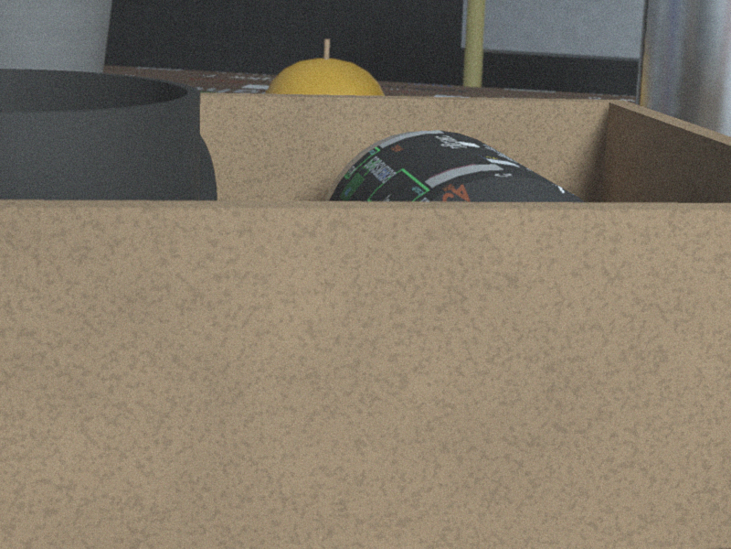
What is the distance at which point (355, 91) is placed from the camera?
74.7cm

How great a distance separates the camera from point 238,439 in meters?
0.297

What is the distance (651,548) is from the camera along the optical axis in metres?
0.319

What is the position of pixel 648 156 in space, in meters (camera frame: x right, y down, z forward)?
(0.088, -0.037, 0.461)

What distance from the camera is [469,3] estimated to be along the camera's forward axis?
88.40 inches

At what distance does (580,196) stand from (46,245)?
10.19 inches

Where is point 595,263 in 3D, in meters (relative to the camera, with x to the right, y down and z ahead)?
(0.047, -0.002, 0.302)

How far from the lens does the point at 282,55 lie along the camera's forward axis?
140.21 inches

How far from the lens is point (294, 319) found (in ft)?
0.962

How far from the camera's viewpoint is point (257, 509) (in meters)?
0.301

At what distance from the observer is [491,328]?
0.988ft

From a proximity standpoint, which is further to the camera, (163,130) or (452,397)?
(163,130)

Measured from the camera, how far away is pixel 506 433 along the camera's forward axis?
1.007ft

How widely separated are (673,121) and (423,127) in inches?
3.27

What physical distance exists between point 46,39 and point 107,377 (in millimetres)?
343

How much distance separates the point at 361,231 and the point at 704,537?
104 mm

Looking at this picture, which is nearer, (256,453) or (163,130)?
(256,453)

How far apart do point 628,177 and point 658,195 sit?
0.089 feet

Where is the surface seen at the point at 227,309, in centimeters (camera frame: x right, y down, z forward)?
(-2.7, 0.7, 29.0)
